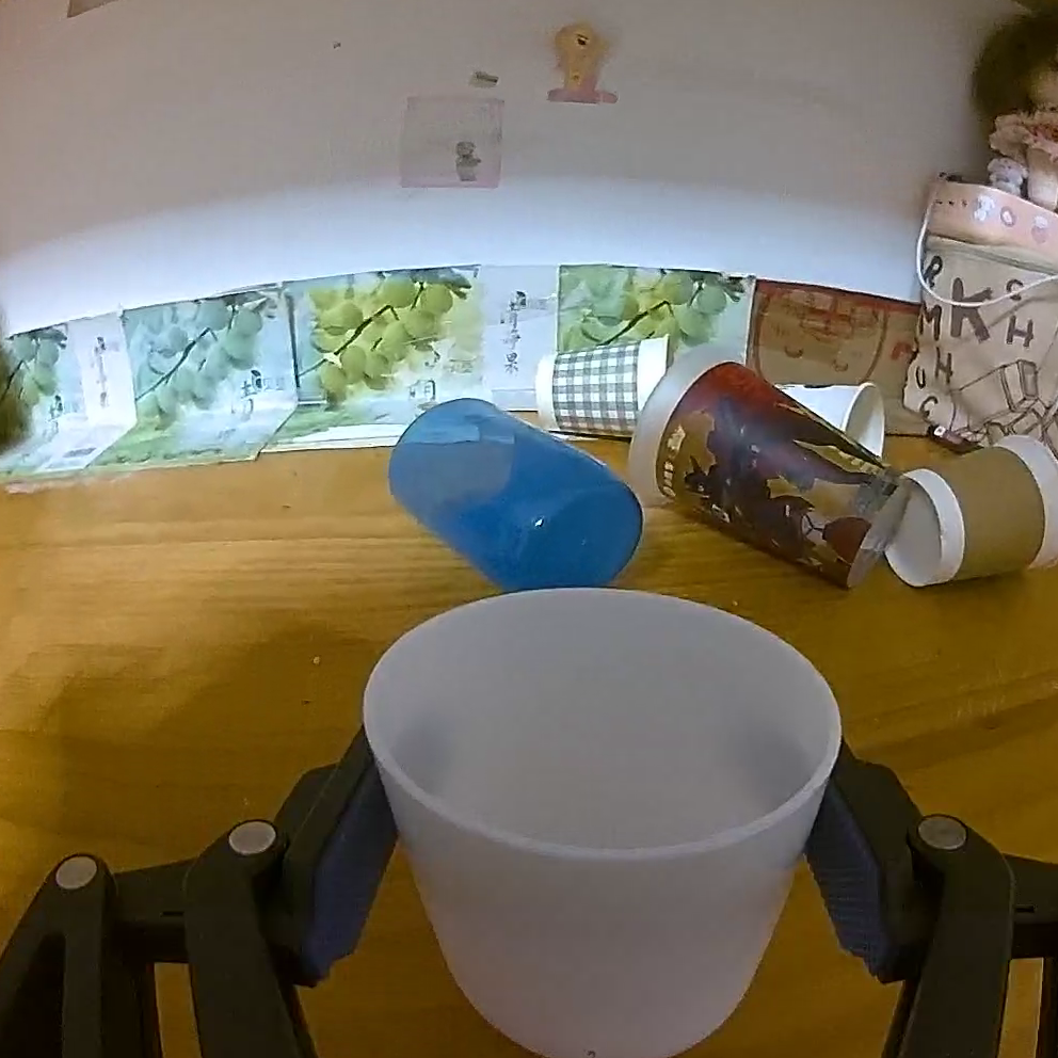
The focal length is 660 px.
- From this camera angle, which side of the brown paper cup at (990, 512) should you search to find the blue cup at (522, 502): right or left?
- left
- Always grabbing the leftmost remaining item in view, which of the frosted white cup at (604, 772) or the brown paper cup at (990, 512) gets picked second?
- the brown paper cup
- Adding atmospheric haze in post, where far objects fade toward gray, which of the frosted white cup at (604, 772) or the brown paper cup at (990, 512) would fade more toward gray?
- the brown paper cup
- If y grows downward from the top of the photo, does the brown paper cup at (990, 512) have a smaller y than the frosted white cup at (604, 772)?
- yes
